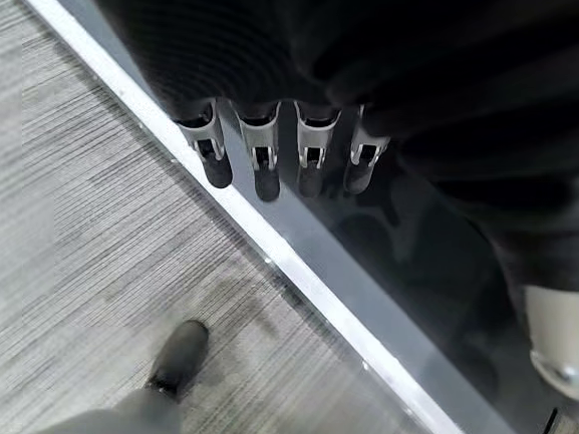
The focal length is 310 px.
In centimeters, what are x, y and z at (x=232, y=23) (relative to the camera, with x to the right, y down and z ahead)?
(-1.1, -3.8, 6.4)

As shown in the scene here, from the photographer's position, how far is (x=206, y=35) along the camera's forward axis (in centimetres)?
6.7

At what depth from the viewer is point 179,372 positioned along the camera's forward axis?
460 mm

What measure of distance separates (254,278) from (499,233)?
0.508 meters

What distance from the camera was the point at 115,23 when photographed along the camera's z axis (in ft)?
0.221

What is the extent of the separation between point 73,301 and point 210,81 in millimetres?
540

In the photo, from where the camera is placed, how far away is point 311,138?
145mm

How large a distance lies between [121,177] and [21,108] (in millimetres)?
211

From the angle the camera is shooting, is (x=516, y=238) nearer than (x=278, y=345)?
Yes

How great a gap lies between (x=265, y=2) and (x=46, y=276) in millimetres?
583

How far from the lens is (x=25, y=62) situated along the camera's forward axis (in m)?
0.582

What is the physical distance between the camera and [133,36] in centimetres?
6.8

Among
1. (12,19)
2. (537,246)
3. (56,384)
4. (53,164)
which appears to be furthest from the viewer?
(12,19)

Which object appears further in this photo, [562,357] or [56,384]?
[56,384]

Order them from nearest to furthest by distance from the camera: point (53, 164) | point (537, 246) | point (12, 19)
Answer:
point (537, 246), point (53, 164), point (12, 19)

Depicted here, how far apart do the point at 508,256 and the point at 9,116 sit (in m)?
0.735

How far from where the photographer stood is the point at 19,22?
0.604m

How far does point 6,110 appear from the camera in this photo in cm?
54.7

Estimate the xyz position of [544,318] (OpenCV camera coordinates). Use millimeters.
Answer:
(61, 24, 75)

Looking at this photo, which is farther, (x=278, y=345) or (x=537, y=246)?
(x=278, y=345)

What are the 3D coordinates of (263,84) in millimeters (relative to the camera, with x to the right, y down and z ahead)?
(-6, -32, 79)

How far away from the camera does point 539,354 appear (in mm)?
80

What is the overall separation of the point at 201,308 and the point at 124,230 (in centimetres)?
18.5
